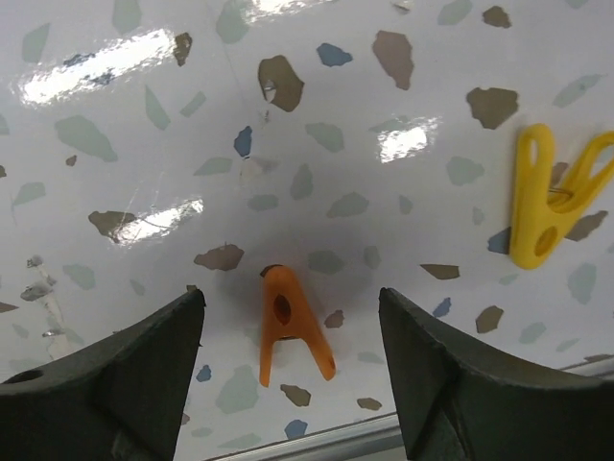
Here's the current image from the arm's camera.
Input: Could you check if the orange clip at x=289, y=317 is to the left or right of the yellow clip at x=544, y=213 in this image?
Output: left
Input: In the picture, does the path from the yellow clip at x=544, y=213 to the orange clip at x=289, y=317 go down or up?
Output: down
